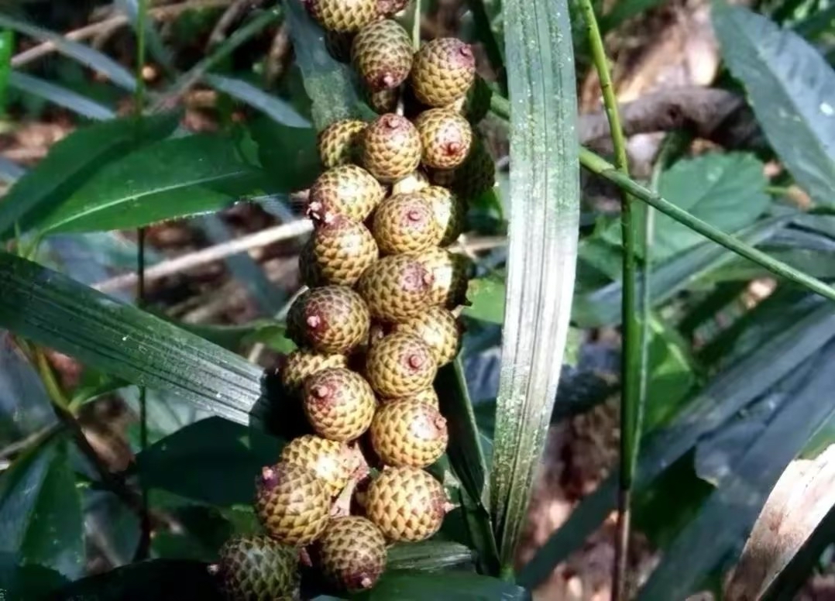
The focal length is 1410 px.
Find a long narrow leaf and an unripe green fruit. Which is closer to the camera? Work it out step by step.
Long narrow leaf: pixel (60, 96), depth ≈ 53.7 cm
Unripe green fruit: pixel (291, 504), depth ≈ 29.0 cm
Compare the depths: 29.0 < 53.7
Closer: unripe green fruit
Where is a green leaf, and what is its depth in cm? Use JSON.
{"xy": [159, 186], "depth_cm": 36.6}
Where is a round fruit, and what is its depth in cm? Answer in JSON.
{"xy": [407, 504], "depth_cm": 30.1}
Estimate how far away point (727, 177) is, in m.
0.56
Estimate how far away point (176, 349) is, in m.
0.32
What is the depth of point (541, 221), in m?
0.31
